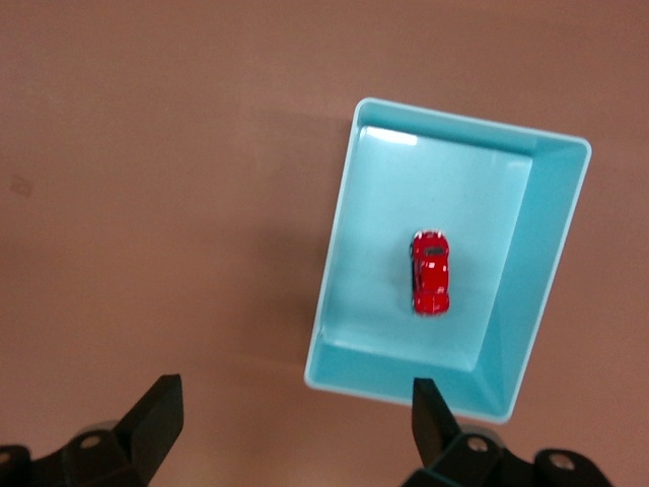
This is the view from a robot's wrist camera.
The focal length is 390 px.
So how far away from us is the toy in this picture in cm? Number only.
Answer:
46.3
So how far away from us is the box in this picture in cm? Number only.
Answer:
42.4
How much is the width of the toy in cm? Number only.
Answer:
4.2
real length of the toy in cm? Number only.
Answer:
10.3
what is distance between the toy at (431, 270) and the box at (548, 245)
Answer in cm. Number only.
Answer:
12.7
